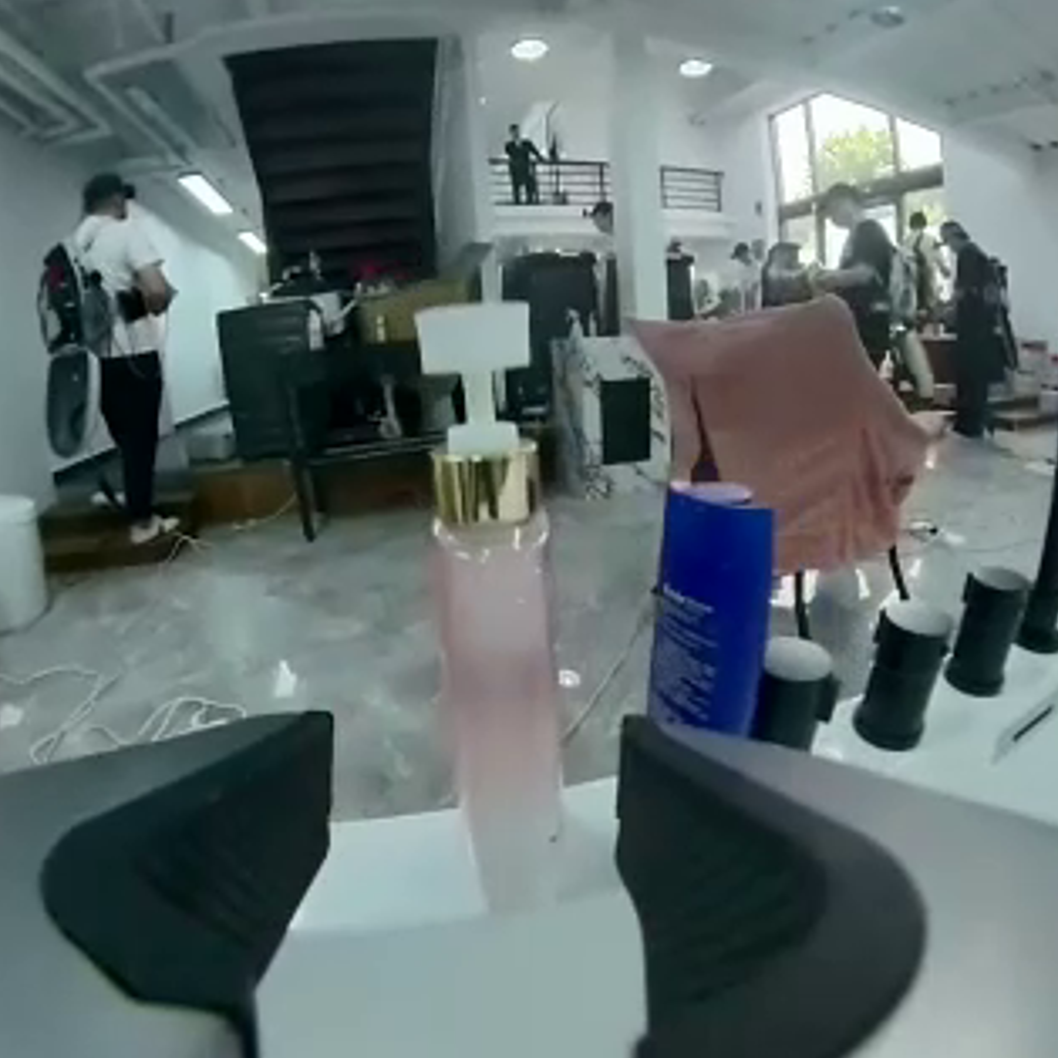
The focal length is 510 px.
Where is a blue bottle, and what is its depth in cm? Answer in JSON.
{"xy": [716, 608], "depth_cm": 19.1}
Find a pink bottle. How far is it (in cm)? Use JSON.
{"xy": [503, 635], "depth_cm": 16.9}
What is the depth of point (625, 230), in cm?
283.7
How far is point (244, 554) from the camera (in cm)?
218.6
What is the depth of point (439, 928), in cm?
19.6
